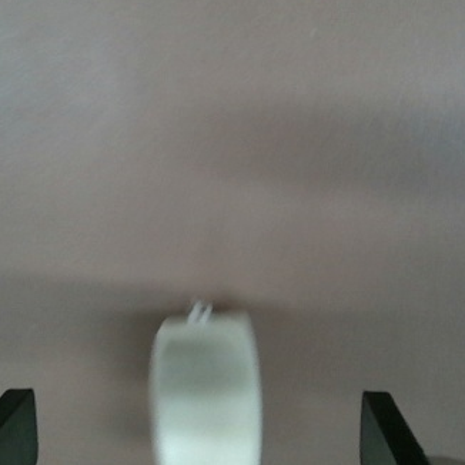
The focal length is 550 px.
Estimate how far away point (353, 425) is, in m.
0.226
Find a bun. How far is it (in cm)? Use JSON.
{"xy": [207, 408], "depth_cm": 18.6}
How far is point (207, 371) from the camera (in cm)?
19.3
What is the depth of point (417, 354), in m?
0.221
